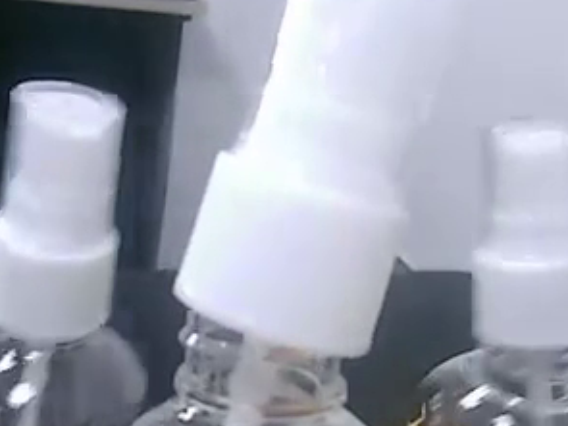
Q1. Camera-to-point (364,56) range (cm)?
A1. 10cm

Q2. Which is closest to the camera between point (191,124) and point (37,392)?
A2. point (37,392)

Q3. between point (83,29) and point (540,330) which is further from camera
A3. point (83,29)

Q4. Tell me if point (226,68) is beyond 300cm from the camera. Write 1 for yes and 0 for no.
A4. 0

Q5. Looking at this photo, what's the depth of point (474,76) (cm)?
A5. 121cm

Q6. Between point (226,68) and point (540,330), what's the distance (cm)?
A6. 157cm

